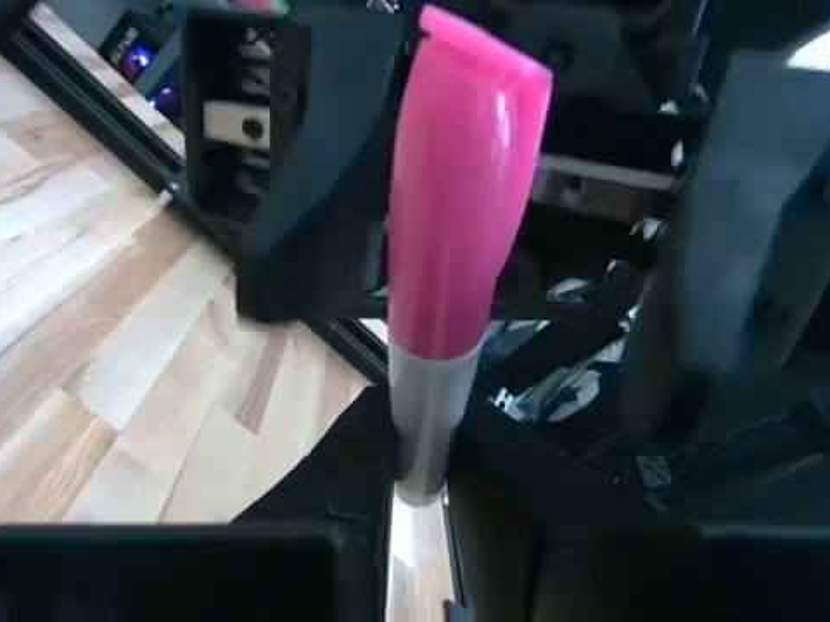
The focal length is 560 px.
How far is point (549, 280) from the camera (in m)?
0.152
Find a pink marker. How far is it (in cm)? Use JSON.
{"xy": [476, 102], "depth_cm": 5.5}
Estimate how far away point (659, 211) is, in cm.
12.3
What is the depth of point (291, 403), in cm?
50.0
